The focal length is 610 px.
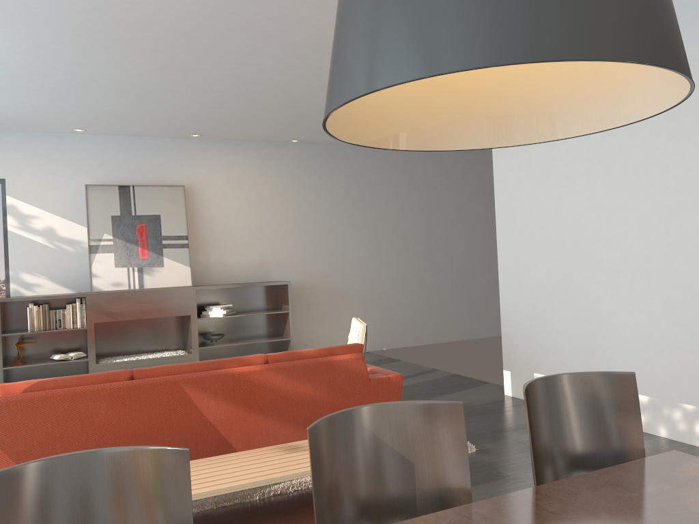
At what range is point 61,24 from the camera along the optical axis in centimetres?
426

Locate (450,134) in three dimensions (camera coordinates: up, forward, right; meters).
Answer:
(0.25, 1.26, 0.21)

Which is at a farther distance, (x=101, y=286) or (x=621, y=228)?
(x=101, y=286)

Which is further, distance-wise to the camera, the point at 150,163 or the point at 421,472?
the point at 150,163

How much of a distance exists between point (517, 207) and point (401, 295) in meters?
4.03

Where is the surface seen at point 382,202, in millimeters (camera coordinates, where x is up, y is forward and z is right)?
(847, 9417, 515)

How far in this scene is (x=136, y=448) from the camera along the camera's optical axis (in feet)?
4.69

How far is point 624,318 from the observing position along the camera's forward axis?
4.66m

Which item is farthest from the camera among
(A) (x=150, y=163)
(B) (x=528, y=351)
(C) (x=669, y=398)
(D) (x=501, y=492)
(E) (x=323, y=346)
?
(E) (x=323, y=346)

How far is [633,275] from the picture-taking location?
4.57m

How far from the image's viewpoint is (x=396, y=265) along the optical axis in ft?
31.1

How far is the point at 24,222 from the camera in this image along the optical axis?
7.31 meters

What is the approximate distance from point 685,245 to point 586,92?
11.7 feet

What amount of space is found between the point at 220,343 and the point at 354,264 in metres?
2.43

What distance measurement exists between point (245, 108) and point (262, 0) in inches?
109

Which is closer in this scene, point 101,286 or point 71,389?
point 71,389

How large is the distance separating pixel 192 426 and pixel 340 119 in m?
2.73

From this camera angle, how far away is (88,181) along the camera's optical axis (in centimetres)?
763

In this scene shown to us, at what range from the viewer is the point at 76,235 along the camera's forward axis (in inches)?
297

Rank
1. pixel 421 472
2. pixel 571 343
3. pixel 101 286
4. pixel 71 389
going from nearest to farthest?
pixel 421 472
pixel 71 389
pixel 571 343
pixel 101 286

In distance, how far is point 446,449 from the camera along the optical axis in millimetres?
1726

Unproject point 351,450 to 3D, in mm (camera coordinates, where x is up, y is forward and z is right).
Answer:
(-536, 1673, 5)

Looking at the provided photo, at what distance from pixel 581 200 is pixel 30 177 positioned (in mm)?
6275
